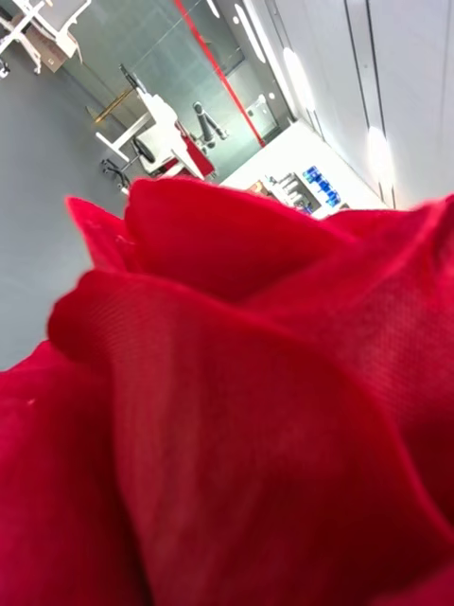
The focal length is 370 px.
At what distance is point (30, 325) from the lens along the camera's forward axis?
185.6 centimetres

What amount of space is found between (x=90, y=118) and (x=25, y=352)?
377.6cm

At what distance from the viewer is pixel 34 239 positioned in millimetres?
2292

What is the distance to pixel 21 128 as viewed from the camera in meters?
2.949

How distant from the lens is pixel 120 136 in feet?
14.989

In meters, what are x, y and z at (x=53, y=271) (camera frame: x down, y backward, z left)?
(-0.196, -2.268, 1.053)

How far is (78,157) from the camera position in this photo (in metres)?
3.551

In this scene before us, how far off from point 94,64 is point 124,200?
5.982ft

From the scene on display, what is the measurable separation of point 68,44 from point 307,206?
3.601 m

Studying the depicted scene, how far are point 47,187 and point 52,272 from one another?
0.915 metres

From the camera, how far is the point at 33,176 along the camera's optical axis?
8.872 ft

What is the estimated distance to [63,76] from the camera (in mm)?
4538

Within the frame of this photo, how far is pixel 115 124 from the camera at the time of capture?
478.7cm

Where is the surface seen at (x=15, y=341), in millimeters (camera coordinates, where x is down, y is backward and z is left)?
(178, -1718, 976)

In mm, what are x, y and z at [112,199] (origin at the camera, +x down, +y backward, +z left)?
(-1035, -3686, 1124)

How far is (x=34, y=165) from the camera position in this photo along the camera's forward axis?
2.813m
